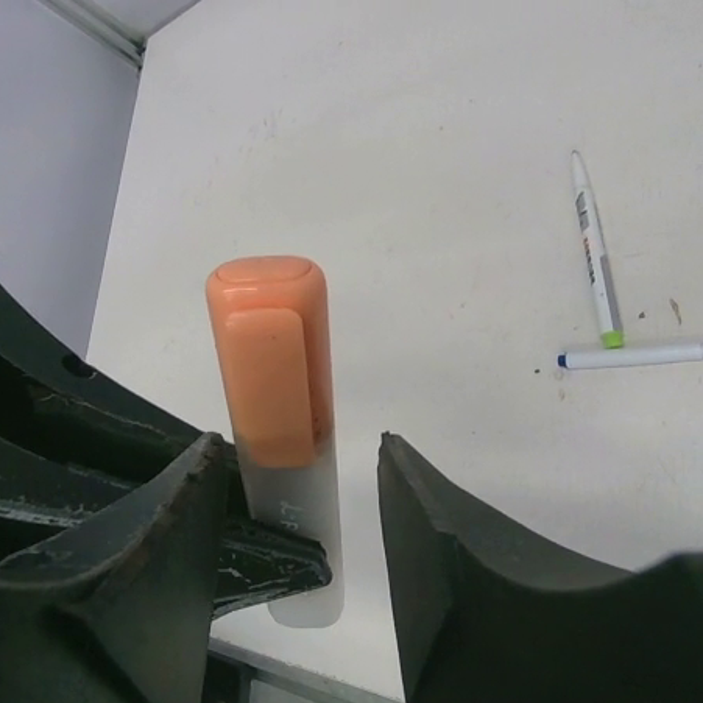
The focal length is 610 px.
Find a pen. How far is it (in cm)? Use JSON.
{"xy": [610, 323], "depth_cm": 33.1}
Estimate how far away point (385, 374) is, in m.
0.432
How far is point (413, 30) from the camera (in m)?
0.494
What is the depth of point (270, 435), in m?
0.133
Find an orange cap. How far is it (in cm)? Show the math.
Position in the image: (267, 303)
Endpoints: (220, 365), (329, 359)
Span in the image = sqrt((329 - 220)^2 + (365 - 359)^2) = 109 px
Actual span: about 2.2 cm
Distance = focal length * actual span / span in the image = 610 * 2.2 / 109 = 12.3 cm
